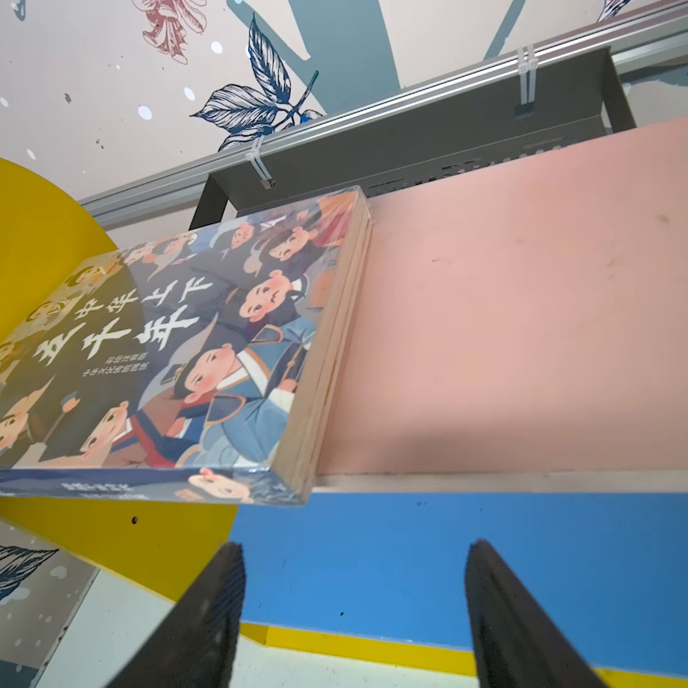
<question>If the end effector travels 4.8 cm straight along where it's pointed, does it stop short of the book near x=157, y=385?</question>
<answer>Yes.</answer>
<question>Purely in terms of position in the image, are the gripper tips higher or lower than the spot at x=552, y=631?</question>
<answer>Higher.</answer>
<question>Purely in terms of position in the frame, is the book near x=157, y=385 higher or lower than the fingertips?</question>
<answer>Higher.</answer>
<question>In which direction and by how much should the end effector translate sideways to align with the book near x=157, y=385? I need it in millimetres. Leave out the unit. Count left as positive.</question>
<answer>82</answer>
